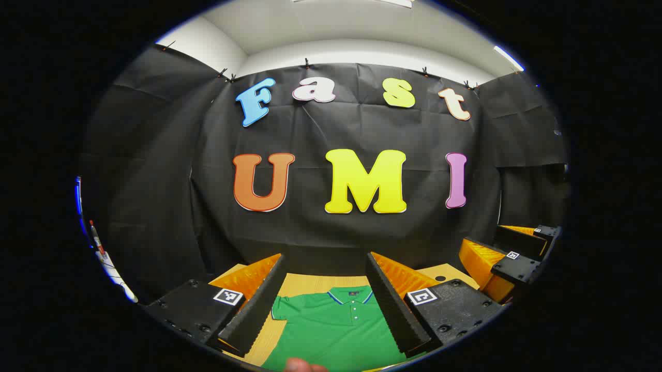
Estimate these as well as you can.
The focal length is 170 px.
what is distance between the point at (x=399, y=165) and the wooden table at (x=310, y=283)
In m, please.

approximately 0.644 m

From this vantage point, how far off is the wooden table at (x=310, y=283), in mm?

approximately 553 mm

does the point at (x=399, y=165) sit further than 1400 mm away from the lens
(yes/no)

no

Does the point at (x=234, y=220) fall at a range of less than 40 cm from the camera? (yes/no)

no

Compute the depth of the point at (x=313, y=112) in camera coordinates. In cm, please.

approximately 64.1 cm

